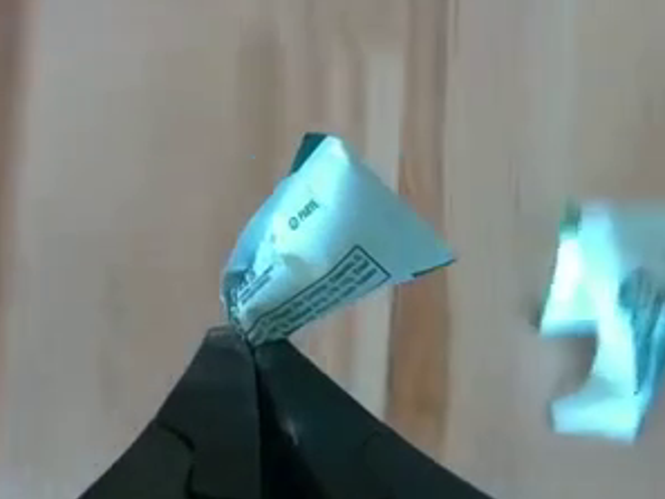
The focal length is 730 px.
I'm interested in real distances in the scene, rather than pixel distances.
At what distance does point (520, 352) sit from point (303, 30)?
0.092m

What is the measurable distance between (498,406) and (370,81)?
0.270ft

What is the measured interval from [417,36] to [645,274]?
7.2 cm

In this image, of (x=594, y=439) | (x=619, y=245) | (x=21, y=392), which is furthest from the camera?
(x=594, y=439)

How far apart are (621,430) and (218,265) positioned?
0.105 m

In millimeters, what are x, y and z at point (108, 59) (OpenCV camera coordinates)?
(-49, -42, 153)

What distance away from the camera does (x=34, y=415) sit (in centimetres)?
14.5

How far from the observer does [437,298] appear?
0.582ft

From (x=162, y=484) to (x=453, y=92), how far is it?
0.140 metres

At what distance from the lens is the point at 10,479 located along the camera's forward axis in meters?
0.142

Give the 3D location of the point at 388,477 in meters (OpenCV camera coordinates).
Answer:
(0.005, 0.020, 0.067)

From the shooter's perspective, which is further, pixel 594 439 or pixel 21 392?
pixel 594 439

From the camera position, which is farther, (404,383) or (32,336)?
(404,383)

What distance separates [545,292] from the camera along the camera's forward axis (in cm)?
18.7

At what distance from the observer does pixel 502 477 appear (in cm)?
18.2

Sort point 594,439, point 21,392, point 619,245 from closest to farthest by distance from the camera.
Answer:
point 21,392 < point 619,245 < point 594,439

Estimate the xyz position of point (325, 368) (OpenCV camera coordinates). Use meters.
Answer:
(-0.002, 0.027, 0.167)

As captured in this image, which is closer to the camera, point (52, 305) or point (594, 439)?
point (52, 305)

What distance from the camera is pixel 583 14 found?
0.194 meters

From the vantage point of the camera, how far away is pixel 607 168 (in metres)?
0.195

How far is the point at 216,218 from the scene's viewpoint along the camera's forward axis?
0.160 m

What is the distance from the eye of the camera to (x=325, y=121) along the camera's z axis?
6.68 inches

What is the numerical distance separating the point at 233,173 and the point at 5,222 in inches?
2.01
